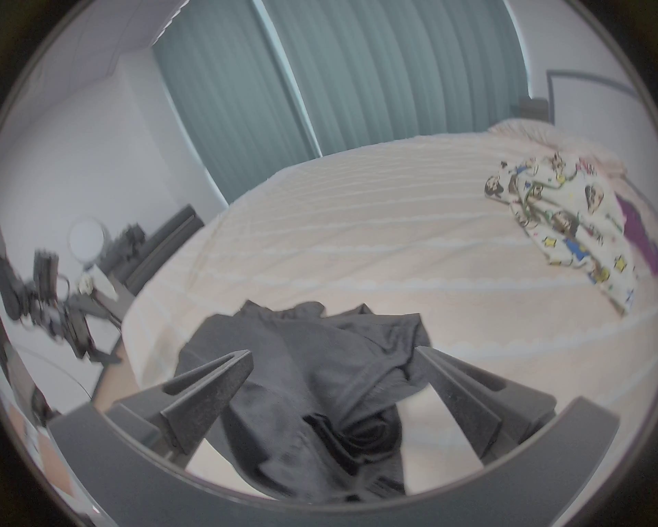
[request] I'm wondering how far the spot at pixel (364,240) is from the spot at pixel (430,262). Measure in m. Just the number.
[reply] 0.115
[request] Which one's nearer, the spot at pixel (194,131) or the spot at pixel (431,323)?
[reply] spot at pixel (431,323)
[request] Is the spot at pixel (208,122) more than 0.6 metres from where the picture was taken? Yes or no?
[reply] yes
